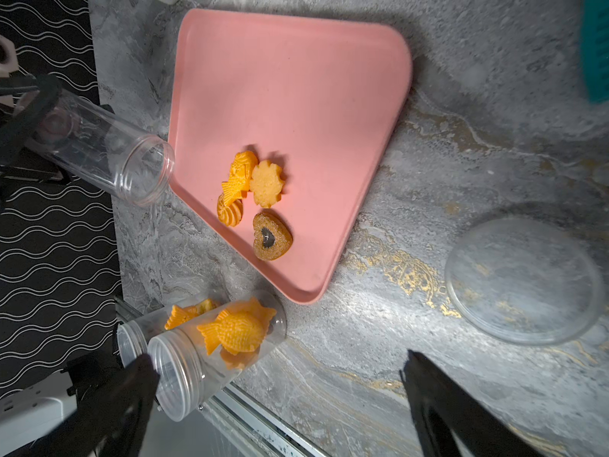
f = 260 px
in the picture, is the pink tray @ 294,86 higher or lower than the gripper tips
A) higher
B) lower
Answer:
A
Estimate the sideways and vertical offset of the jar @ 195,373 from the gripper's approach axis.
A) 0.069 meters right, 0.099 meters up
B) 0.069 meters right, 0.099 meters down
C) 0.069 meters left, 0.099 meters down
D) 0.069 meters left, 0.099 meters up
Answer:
C
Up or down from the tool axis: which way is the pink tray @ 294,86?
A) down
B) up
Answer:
B
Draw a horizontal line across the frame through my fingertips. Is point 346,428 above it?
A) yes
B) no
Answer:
B
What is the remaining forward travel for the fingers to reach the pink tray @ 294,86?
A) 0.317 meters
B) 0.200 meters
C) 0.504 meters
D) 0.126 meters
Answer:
B
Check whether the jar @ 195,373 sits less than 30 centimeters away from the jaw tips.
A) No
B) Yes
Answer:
B
